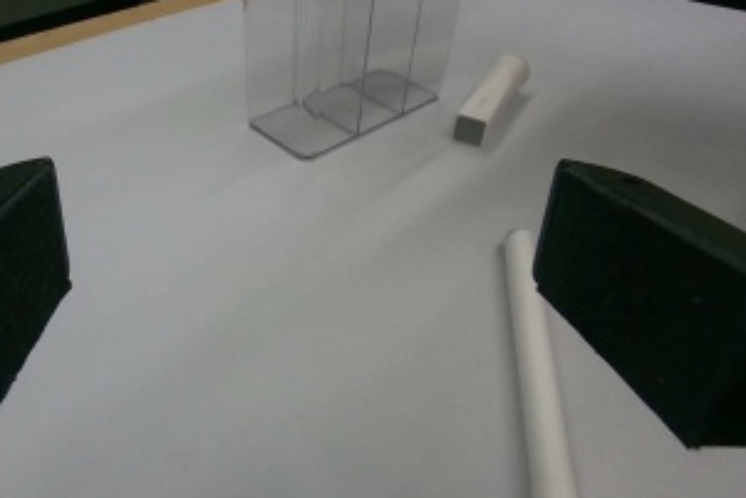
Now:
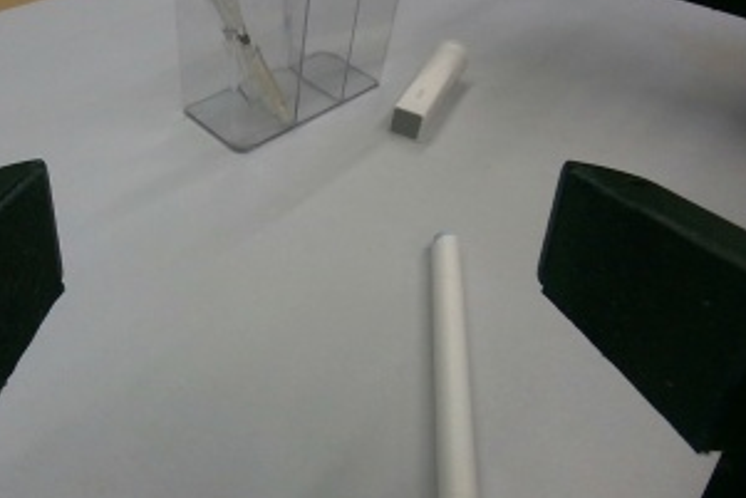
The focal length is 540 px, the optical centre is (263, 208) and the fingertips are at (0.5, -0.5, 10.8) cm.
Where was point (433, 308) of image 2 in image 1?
[511, 300]
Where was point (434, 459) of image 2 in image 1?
[525, 455]
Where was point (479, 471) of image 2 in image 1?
[573, 467]
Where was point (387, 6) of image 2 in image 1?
[446, 23]
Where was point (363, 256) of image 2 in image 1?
[433, 253]
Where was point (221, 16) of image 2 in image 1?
[288, 30]
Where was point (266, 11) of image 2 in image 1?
[329, 30]
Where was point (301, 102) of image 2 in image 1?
[363, 115]
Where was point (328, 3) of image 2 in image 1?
[389, 21]
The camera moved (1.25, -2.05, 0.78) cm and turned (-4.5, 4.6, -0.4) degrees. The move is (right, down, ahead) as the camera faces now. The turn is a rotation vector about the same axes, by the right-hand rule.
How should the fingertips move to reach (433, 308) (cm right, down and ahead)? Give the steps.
Same point in image 1: (511, 300)
Lens distortion: small
Without the rotation = (511, 300) rotated by (4.5, -4.6, 0.4) degrees = (458, 256)
Shift in y = 256 - 308 = -52 px
Pixels from centre = 256 - 208 = 48 px
Depth = (focal length × move down - pixels from centre × move ahead) / shift = (540 × (-2.05) - 48 × 0.78) / (-52) = (-1107 - 37.44) / (-52) = -1144.44 / (-52) = 22.0 cm
Right of the camera = (x - centre x) × depth / focal length = (433 - 263) × 22.0 / 540 = 6.9 cm
Down from the camera = (y - centre y) × depth / focal length = (308 - 208) × 22.0 / 540 = 4.1 cm
Offset = (right, down, depth) - fingertips = (6.9, 4.1, 22.0) - (0.5, -0.5, 10.8) = (6.4, 4.6, 11.2) cm
Between the fingers? no
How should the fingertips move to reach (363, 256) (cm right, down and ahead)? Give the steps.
Same point in image 1: (433, 253)
Lens distortion: small
Without the rotation = (433, 253) rotated by (4.5, -4.6, 0.4) degrees = (386, 211)
Shift in y = 211 - 256 = -45 px
Pixels from centre = 211 - 208 = 3 px
Depth = (focal length × move down - pixels from centre × move ahead) / shift = (540 × (-2.05) - 3 × 0.78) / (-45) = (-1107 - 2.34) / (-45) = -1109.34 / (-45) = 24.7 cm
Right of the camera = (x - centre x) × depth / focal length = (363 - 263) × 24.7 / 540 = 4.6 cm
Down from the camera = (y - centre y) × depth / focal length = (256 - 208) × 24.7 / 540 = 2.2 cm
Offset = (right, down, depth) - fingertips = (4.6, 2.2, 24.7) - (0.5, -0.5, 10.8) = (4.1, 2.7, 13.9) cm
Between the fingers? no
